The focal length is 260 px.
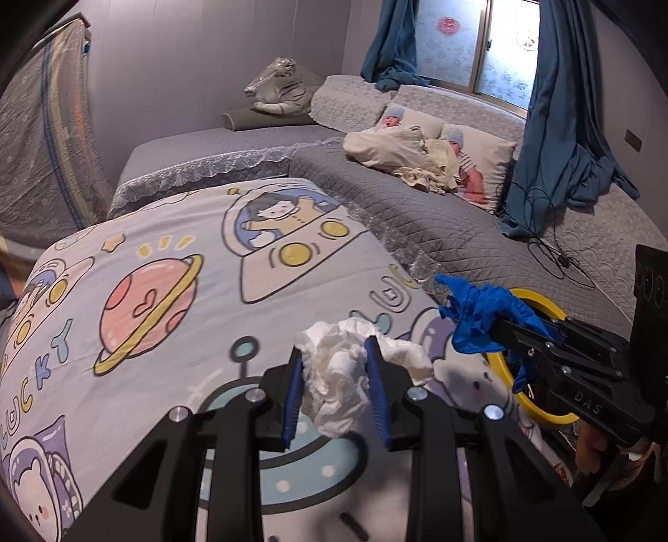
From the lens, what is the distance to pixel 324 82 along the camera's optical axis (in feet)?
5.68

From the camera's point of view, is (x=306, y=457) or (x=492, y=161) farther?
(x=492, y=161)

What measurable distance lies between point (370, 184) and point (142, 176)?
1026 millimetres

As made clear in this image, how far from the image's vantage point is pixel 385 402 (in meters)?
0.07

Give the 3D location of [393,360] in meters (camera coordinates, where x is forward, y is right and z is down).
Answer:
(0.123, 0.029, 0.039)

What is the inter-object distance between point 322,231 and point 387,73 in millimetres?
1717

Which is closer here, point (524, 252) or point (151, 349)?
point (151, 349)

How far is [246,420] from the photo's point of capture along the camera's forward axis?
6.2 cm

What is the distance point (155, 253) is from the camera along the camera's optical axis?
1.056ft

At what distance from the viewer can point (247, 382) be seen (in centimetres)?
21.3

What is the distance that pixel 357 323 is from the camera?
0.447 feet

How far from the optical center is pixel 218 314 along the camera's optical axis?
0.863 feet

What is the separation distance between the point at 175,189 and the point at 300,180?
0.81 meters

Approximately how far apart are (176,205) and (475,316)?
1.686 ft

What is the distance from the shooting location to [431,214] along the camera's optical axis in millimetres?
784

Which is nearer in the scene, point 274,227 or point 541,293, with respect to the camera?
point 274,227

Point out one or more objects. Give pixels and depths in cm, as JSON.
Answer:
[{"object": "blue glove", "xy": [480, 317], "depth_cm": 14.6}, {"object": "grey quilted bed", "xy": [439, 225], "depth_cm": 75.8}, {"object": "yellow-rimmed bin", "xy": [539, 304], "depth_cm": 38.4}, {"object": "cream blanket", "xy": [397, 150], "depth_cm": 95.8}, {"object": "crumpled white tissue", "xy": [340, 388], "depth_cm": 10.3}, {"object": "cartoon space quilt", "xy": [166, 271], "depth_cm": 29.8}]

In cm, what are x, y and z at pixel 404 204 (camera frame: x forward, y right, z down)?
(82.8, 24.0, -27.1)
